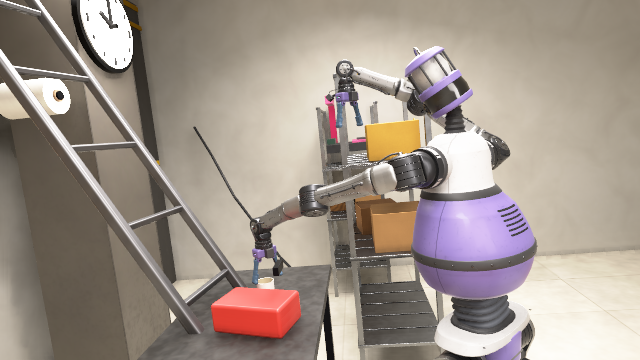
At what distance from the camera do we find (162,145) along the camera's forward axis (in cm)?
411.2

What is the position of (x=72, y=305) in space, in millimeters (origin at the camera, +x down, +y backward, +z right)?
(724, -2298, -1428)

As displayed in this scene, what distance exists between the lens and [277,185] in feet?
13.324

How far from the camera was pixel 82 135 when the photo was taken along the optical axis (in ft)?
7.106

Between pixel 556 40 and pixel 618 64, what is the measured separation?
1.974 feet

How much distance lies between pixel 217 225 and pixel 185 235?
1.212 feet

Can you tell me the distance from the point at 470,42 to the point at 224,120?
2.491 meters

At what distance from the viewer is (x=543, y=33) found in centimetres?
367.3

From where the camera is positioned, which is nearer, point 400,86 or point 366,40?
point 400,86

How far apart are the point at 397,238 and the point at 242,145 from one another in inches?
91.30

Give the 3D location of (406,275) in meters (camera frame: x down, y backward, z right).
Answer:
(0.903, -3.765, 0.818)

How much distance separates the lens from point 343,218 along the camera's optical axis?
332.7 cm

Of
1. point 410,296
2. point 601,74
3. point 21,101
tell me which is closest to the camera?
point 21,101

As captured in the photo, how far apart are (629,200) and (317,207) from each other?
388.0 cm

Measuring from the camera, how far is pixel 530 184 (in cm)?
384.8

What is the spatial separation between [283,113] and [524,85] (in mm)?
2307

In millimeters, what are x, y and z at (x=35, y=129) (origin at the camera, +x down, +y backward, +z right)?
(-277, -2185, -1561)

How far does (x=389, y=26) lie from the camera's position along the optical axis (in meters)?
3.780

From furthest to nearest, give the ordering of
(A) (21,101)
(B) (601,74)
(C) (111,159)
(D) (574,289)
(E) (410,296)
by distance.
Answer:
(B) (601,74) → (D) (574,289) → (E) (410,296) → (C) (111,159) → (A) (21,101)

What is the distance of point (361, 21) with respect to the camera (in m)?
3.796

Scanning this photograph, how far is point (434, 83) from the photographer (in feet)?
4.103

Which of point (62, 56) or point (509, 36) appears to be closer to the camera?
point (62, 56)

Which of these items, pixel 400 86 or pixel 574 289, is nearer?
pixel 400 86
